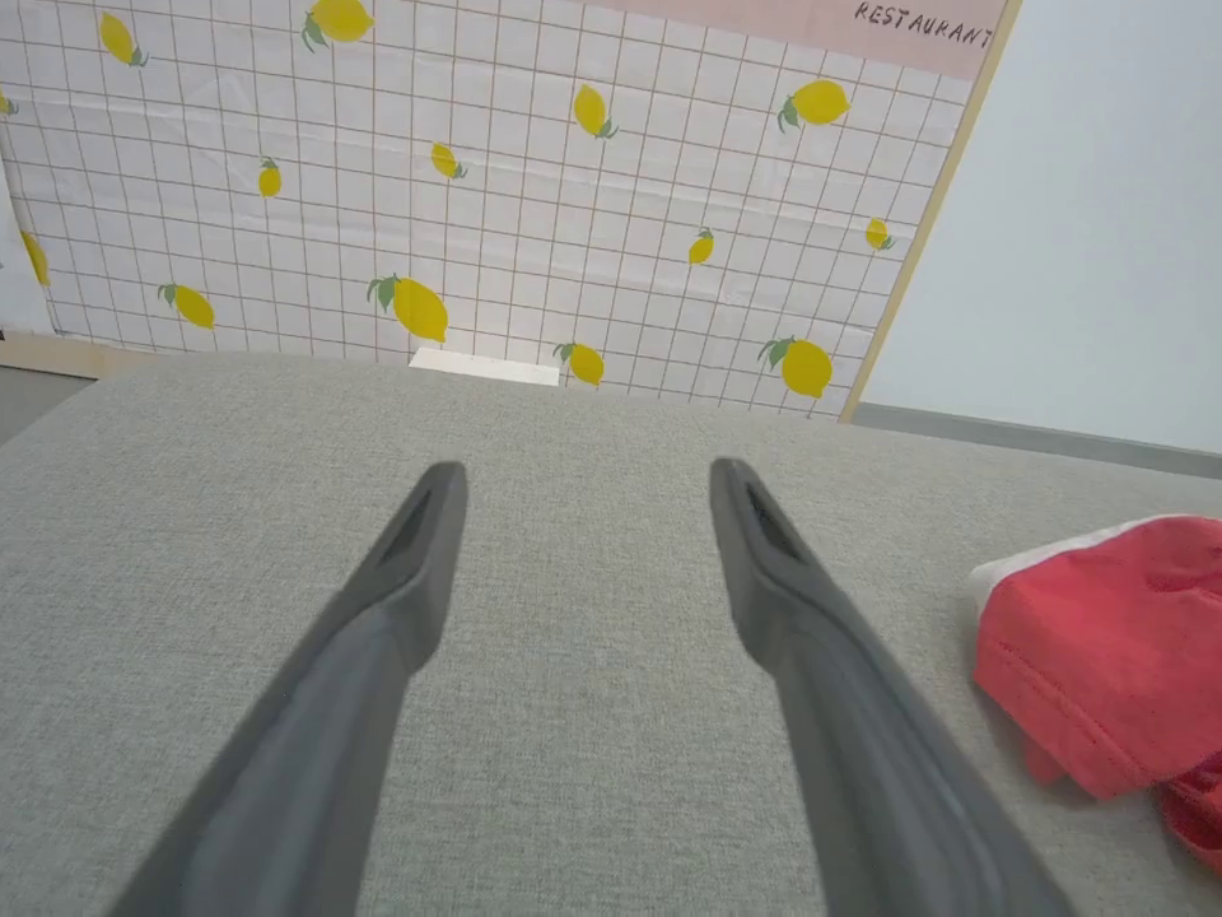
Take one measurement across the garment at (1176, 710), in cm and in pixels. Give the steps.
True span ≈ 12.0 cm
Endpoints: (1176, 515), (1176, 836)
Apparent span = 836 - 515 = 321 px
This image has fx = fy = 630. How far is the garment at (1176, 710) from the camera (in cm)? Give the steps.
Distance = focal length * true span / apparent span = 630 * 12.0 / 321 = 23.6 cm
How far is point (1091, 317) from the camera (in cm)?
109.5
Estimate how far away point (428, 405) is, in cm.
41.0
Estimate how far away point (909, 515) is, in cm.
36.1
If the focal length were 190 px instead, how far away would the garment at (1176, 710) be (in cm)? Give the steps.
Distance = focal length * true span / apparent span = 190 * 12.0 / 321 = 7.1 cm
